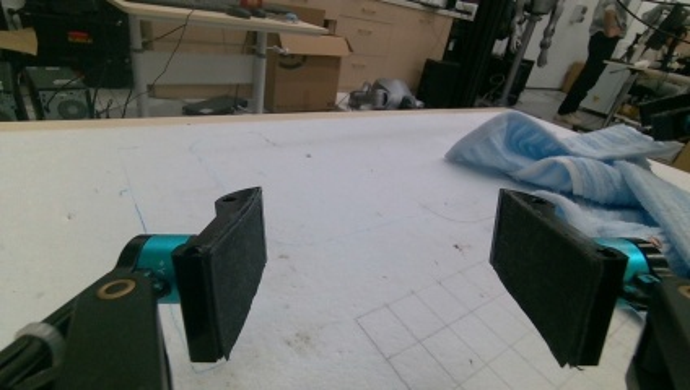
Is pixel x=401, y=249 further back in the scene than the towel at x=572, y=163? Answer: nope
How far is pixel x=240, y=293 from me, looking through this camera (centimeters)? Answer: 8.1 cm
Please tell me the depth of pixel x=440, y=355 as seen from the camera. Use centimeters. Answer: 15.8 cm
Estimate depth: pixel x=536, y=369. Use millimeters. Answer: 160 mm
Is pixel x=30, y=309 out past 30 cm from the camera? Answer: nope
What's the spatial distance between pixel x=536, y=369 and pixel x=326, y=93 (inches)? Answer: 101.4 in
